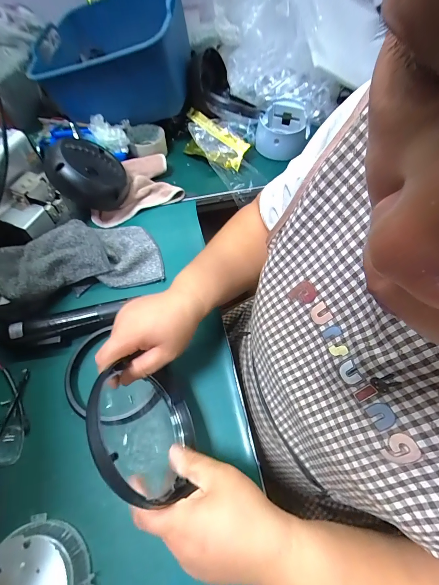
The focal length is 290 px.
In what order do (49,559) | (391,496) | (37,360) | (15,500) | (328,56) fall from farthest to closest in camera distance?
(328,56) > (37,360) > (15,500) > (49,559) > (391,496)

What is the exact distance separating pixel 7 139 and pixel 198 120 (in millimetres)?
357

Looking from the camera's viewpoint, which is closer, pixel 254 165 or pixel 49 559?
pixel 49 559

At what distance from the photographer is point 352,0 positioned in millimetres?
615

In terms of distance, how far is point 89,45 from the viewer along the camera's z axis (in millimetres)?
590

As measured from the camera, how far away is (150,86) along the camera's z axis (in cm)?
68.0

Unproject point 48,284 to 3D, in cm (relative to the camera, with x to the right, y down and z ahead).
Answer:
(-25.4, -1.2, 42.8)

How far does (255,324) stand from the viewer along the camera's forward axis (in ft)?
1.143

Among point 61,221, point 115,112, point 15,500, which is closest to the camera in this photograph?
point 15,500

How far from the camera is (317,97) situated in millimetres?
647

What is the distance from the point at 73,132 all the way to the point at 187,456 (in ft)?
1.996

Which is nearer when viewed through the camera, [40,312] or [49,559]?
[49,559]

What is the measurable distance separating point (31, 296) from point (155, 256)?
19.1cm

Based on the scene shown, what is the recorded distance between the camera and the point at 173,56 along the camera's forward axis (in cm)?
65.5

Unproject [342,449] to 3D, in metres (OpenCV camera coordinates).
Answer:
(0.108, 0.137, 0.252)

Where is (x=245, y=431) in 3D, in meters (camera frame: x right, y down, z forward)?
(0.034, 0.181, 0.377)

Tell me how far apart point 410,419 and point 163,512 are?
209 millimetres

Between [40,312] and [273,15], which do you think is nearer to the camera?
[40,312]

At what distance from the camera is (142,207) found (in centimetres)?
53.8

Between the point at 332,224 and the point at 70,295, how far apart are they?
0.402 meters

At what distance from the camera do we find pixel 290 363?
1.000ft

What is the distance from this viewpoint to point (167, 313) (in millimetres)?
307

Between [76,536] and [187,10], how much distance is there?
101.1 cm
